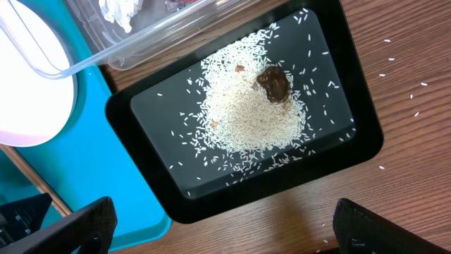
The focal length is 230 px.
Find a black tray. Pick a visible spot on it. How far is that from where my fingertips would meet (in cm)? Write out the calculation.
Where the fingertips would meet: pixel (223, 210), depth ≈ 9.5 cm
Black tray: pixel (143, 116), depth ≈ 29.9 cm
Forward = object depth - fingertip depth = 29.9 - 9.5 = 20.4 cm
Right of the fingertips ≈ -10.5 cm
Down from the fingertips ≈ -4.7 cm
Distance = sqrt(forward^2 + right^2 + down^2) = sqrt(20.4^2 + (-10.5)^2 + (-4.7)^2) = 23.4 cm
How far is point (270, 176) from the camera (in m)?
0.30
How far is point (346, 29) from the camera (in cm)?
21.7
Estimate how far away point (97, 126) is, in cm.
30.9
